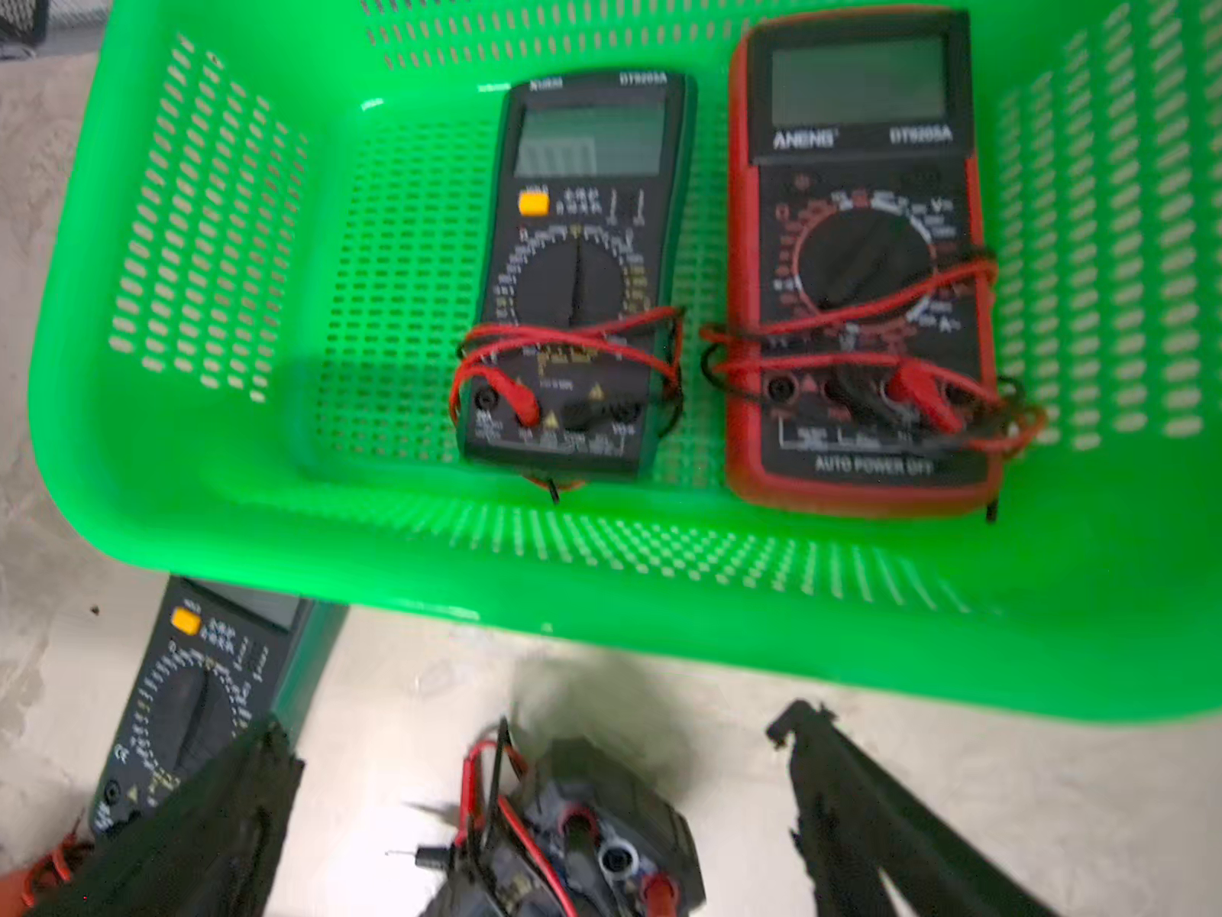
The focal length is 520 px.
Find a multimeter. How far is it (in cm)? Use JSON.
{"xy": [564, 399], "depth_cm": 20.4}
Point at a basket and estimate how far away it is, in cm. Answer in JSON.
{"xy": [259, 303], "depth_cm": 25.6}
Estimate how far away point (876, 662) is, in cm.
12.1
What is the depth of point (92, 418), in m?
0.194
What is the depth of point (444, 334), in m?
0.260
